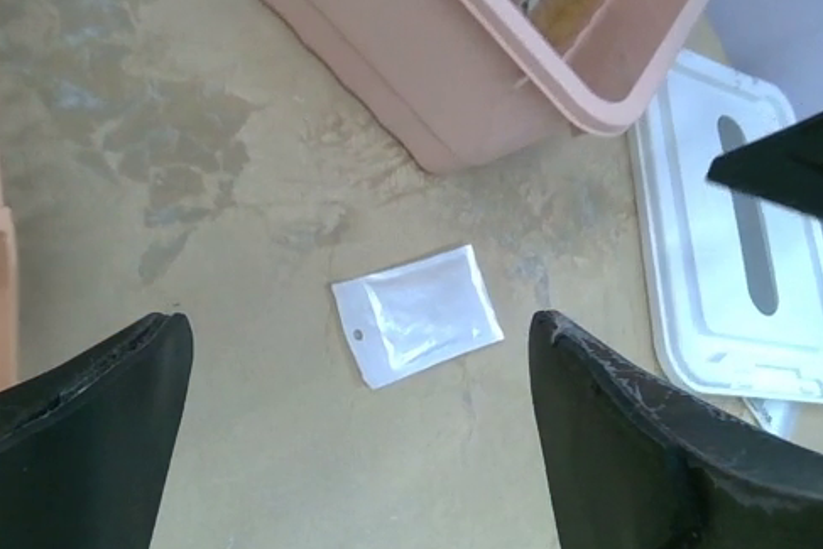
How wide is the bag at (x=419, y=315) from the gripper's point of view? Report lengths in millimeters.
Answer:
59 millimeters
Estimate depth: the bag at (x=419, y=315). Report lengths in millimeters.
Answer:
408 millimeters
